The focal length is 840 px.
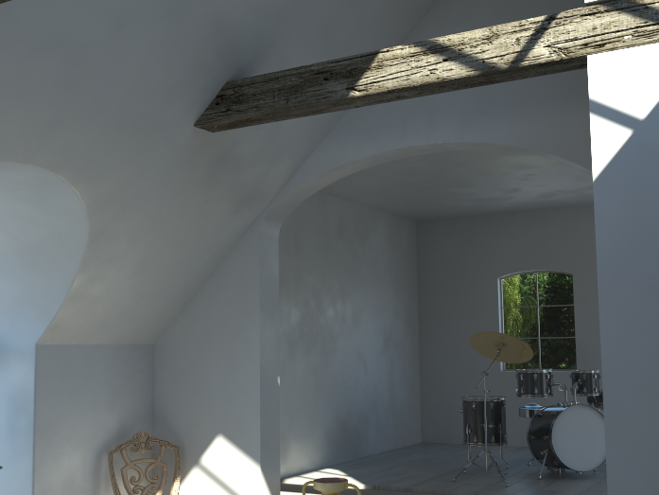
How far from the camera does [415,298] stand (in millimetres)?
11154

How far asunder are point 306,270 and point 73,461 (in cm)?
353

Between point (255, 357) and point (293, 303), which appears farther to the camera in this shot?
point (293, 303)

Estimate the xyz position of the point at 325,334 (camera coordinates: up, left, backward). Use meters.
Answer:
(-0.94, 0.04, -9.05)

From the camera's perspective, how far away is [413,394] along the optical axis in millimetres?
10888

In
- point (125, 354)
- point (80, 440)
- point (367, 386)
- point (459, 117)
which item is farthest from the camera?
point (367, 386)

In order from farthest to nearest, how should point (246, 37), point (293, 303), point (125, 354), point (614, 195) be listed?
1. point (293, 303)
2. point (125, 354)
3. point (246, 37)
4. point (614, 195)

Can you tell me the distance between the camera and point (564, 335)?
10.3 m

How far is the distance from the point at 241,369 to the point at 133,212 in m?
1.58

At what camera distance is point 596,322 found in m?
10.0

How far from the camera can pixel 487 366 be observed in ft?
34.9

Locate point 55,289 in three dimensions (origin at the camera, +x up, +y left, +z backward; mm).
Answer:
(-276, 1810, -5570)

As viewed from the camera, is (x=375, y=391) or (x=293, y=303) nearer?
(x=293, y=303)

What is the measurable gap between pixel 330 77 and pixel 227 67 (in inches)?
26.2

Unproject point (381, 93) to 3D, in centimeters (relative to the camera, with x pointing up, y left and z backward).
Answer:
(82, -28, -448)

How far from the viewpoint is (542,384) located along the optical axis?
7990 millimetres

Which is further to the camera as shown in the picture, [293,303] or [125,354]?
[293,303]

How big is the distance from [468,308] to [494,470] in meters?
2.91

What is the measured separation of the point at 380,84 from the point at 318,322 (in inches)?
188

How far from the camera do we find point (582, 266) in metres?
10.2

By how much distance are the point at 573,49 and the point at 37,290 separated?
3745 mm

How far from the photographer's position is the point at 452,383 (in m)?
10.9

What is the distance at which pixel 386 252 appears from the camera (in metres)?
10.5
